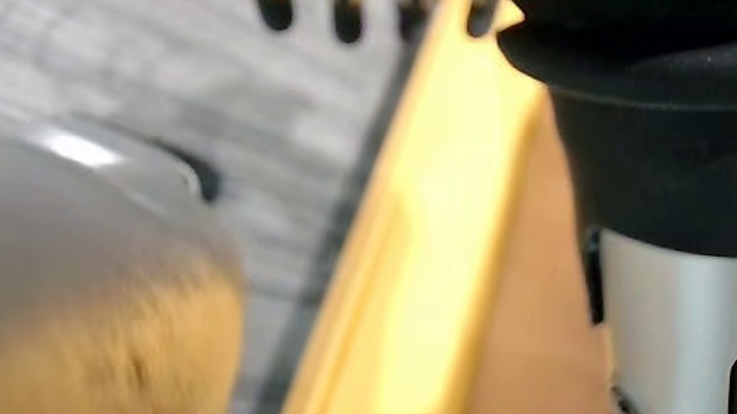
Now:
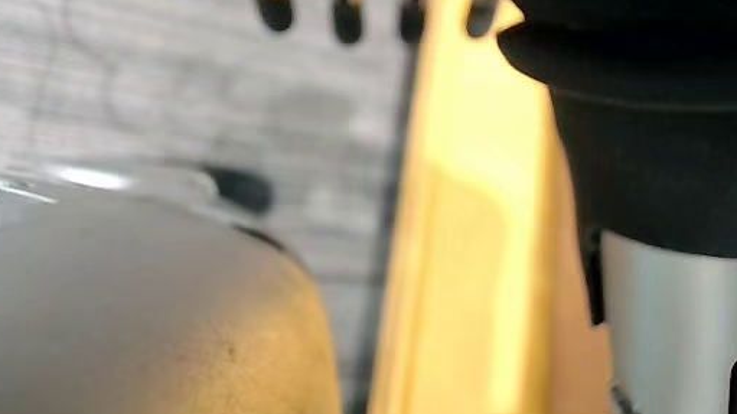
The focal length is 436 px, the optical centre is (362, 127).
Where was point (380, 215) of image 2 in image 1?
[328, 235]
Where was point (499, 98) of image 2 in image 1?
[474, 144]
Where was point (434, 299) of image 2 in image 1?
[368, 331]
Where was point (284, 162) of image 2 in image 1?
[245, 158]
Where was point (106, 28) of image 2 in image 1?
out of view
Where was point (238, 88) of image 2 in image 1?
[216, 72]
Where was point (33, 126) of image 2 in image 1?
out of view
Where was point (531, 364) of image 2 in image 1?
out of view
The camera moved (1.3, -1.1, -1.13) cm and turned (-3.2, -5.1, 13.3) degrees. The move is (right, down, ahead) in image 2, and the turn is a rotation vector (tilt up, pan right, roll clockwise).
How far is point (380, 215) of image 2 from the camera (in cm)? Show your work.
Same point in image 1: (328, 235)
Lens distortion: small
With the camera's turn undone = (328, 235) rotated by (3.2, 5.1, -13.3) degrees = (389, 210)
Parallax in x = 389 − 380 = 9 px, too small to triangulate
Depth ≈ 63.7 cm
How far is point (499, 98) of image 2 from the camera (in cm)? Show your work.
Same point in image 1: (474, 144)
Lens distortion: small
With the camera's turn undone = (474, 144) rotated by (3.2, 5.1, -13.3) degrees = (514, 88)
Parallax in x = 514 − 499 = 15 px
Pixels from centre = 514 − 362 = 152 px
Depth = (focal length × move right − pixels from centre × move ahead) ÷ parallax = (436 × 1.3 − 152 × (-1.13)) ÷ 15 = (566.8 − (-171.76)) ÷ 15 = 738.56 ÷ 15 = 49.2 cm
